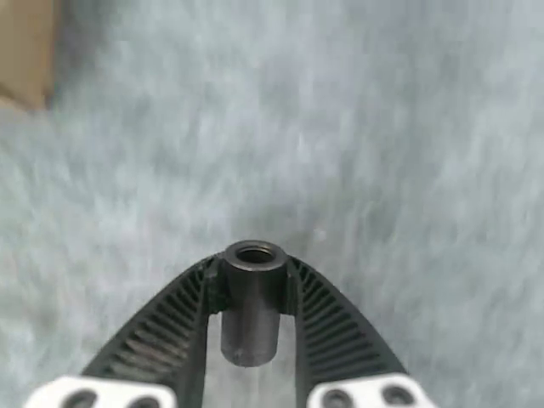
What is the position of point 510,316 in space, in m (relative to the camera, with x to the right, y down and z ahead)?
(0.096, 0.047, 0.160)

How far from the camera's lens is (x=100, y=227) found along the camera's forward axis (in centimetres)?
14.1

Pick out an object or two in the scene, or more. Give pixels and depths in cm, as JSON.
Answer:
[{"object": "black sleeve", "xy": [252, 297], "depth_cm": 11.0}]

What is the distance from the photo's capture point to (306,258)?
0.150m

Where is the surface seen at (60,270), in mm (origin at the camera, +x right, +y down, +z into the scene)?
(-79, 24, 139)

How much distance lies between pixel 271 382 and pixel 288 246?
5.1cm

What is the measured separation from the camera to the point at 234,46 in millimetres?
158

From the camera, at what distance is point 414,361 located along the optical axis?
6.01 inches

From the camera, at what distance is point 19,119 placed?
0.460ft

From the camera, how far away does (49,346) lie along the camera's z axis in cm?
13.7

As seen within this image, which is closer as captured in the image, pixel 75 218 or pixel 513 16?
pixel 75 218

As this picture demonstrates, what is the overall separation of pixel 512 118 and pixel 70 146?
0.185 metres

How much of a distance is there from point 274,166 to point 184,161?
34 millimetres

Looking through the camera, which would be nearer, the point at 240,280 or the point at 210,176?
the point at 240,280

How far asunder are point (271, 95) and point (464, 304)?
116mm

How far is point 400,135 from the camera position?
16.1 centimetres

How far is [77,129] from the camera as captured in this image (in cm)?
14.3

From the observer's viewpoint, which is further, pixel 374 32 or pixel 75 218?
pixel 374 32
